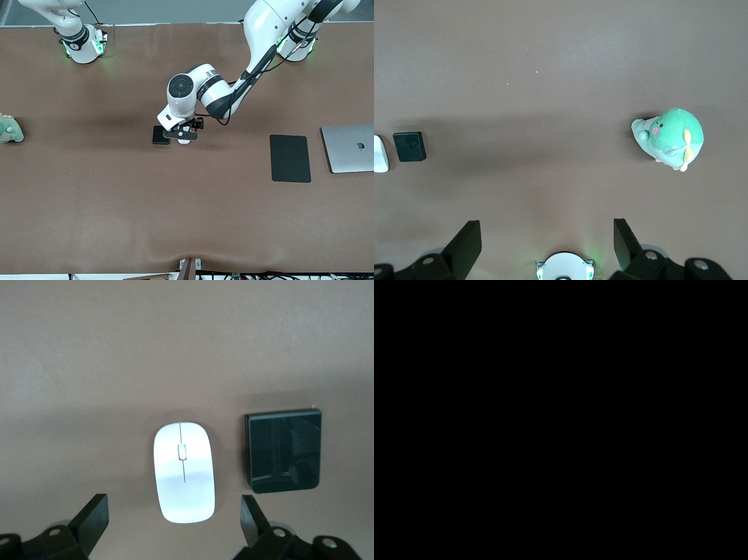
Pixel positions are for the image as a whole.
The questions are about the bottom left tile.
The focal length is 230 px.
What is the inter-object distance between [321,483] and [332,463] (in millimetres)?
25

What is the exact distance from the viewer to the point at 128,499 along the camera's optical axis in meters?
0.249

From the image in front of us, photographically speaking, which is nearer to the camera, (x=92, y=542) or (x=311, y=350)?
(x=92, y=542)

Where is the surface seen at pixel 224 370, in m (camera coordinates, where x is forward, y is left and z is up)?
(0.220, -0.035, 0.050)

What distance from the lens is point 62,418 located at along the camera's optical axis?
0.231 m

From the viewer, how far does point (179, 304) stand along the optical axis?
0.208 m

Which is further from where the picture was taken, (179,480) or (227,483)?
(227,483)

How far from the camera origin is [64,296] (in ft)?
0.680

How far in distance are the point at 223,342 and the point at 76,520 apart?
0.607ft

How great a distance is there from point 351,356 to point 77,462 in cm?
29.8

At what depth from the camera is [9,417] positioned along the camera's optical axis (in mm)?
231

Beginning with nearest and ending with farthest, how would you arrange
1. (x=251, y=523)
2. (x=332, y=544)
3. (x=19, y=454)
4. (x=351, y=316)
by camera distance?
(x=332, y=544), (x=251, y=523), (x=351, y=316), (x=19, y=454)

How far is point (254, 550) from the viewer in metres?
0.087

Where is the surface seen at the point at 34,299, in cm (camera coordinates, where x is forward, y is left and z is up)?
(20.8, 14.3, 11.4)

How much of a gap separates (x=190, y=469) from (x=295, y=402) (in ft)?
0.406

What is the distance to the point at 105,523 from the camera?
0.483 feet

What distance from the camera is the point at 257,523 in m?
0.117
